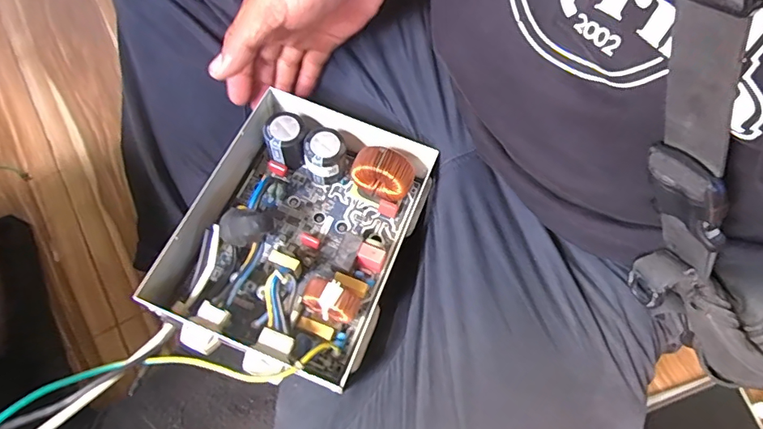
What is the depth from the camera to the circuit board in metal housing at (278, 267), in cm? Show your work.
Edges: (351, 116), (248, 373)
Actual span across the view ≈ 22.2 cm
Span in pixels = sqrt((351 - 248)^2 + (373 - 116)^2) = 277 px
Focal length ≈ 470 px
Depth = focal length * actual span / span in pixels = 470 * 22.2 / 277 = 37.7 cm
